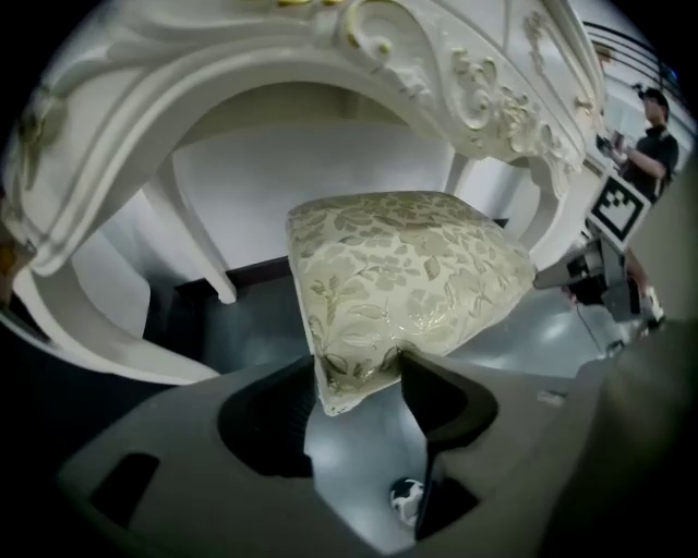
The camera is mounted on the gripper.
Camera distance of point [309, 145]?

The depth of point [309, 145] is 0.368 m.

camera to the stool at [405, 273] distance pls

The stool at [405, 273] appears at a camera distance of 0.116 m.

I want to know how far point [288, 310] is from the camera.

Judging by eye, point [288, 310] is 0.572 m from the camera.

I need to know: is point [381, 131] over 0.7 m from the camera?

no

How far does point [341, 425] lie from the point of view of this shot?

From the viewpoint of this photo, point [341, 425] is 0.357 m away.

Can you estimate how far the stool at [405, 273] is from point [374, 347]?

The distance of point [374, 347] from the stool at [405, 273] is about 0.056 m.

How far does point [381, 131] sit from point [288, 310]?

The distance from point [288, 310] to point [381, 131] is 0.662 m.

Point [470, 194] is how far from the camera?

Point [470, 194] is at a depth of 0.709 m.

